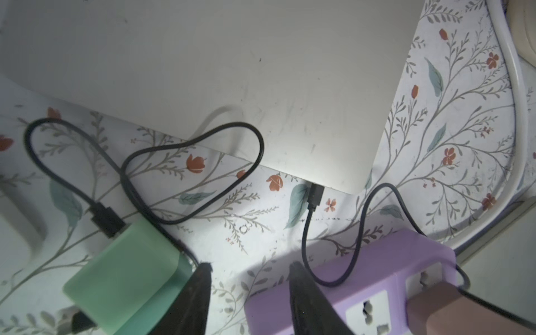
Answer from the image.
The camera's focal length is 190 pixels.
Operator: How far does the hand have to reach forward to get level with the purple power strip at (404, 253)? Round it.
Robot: approximately 4 centimeters
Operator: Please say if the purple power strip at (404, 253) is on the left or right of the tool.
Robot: right
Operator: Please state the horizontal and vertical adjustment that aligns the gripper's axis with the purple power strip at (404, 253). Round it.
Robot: 12 centimeters to the right, then 3 centimeters down
